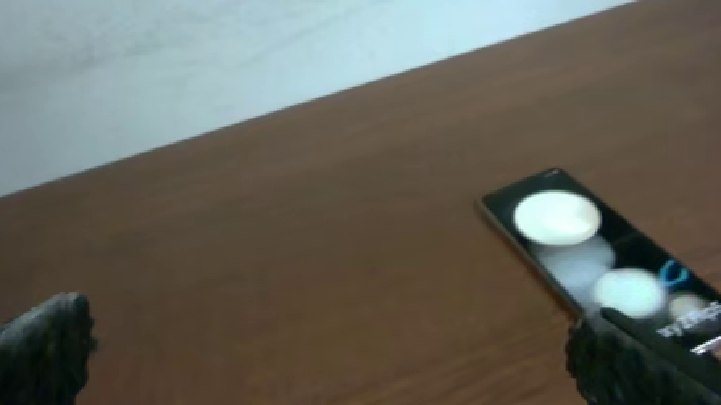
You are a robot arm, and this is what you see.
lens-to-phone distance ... 32.4 cm
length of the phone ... 16.7 cm
